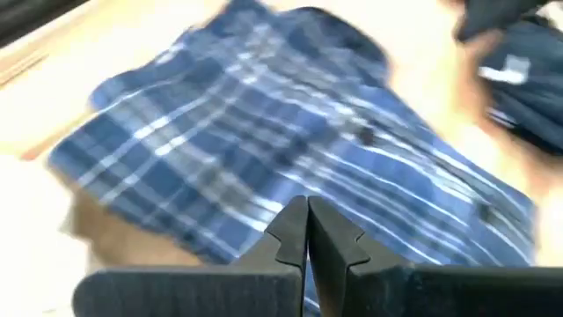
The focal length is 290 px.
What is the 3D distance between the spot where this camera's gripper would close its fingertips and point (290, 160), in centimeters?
16.1

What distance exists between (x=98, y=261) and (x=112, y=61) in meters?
0.175

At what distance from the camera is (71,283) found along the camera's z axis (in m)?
0.159

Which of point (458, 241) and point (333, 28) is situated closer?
point (458, 241)

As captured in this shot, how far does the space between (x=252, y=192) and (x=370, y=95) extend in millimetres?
173

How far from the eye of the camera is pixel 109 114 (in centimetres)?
23.1

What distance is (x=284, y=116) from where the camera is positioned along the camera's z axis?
0.916 ft

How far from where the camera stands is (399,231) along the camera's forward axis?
268 millimetres

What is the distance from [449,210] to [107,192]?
1.017 feet

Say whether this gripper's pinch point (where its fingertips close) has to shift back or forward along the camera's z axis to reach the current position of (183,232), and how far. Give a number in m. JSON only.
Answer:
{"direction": "forward", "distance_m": 0.114}

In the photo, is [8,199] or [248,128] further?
[248,128]

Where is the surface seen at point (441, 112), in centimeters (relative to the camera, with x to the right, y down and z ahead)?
(19.3, -6.0, 34.7)

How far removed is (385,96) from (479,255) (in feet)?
0.614

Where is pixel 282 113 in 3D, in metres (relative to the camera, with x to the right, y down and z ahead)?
(-0.001, -0.047, 0.280)

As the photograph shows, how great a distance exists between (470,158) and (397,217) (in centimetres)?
13.9

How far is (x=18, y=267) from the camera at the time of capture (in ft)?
0.468

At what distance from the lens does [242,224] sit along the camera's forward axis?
23.5cm

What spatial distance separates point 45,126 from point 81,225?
0.088m

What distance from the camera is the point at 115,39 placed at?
0.879 ft

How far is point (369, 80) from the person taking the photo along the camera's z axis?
32.7cm

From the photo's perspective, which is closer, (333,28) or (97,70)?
(97,70)

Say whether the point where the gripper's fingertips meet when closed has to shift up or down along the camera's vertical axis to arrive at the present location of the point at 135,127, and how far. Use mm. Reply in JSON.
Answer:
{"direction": "up", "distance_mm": 47}

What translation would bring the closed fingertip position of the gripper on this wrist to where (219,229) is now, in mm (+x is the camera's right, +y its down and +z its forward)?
(-62, 36, 120)

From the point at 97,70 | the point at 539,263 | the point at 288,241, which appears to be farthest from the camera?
the point at 539,263

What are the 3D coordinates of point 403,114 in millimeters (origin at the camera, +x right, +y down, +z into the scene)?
(135, -52, 320)

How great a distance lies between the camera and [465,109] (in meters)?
0.360

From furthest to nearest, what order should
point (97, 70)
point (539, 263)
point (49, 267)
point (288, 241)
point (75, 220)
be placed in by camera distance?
point (539, 263) → point (97, 70) → point (75, 220) → point (49, 267) → point (288, 241)
